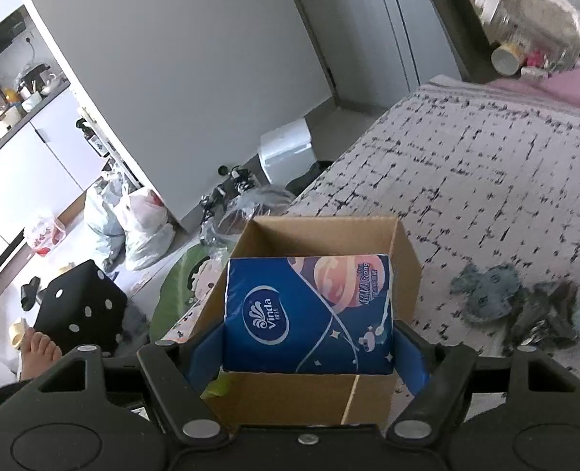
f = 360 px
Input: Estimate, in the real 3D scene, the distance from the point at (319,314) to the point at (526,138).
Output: Approximately 16.4in.
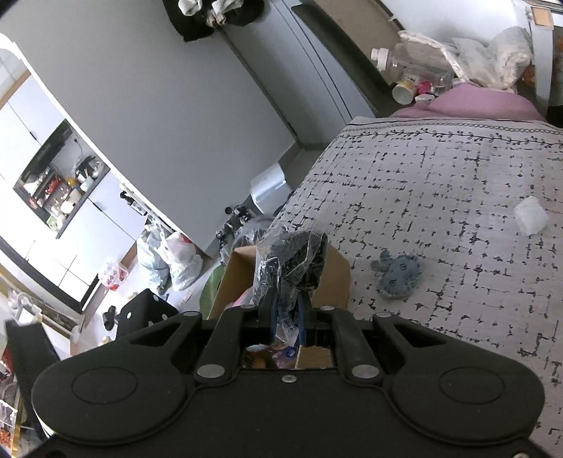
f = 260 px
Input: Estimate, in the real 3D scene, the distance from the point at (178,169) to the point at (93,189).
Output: Approximately 52.2in.
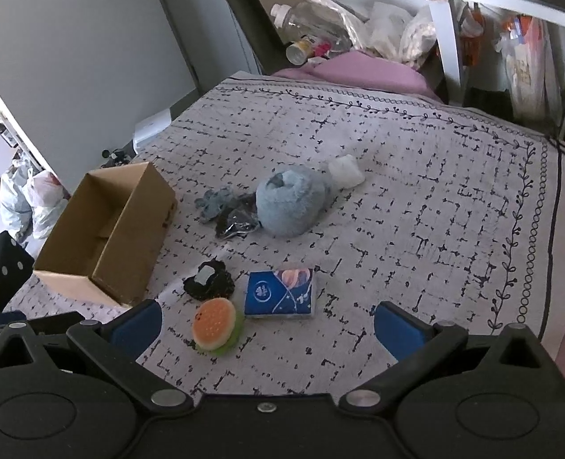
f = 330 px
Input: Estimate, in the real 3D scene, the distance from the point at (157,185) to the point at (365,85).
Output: Approximately 17.8in.
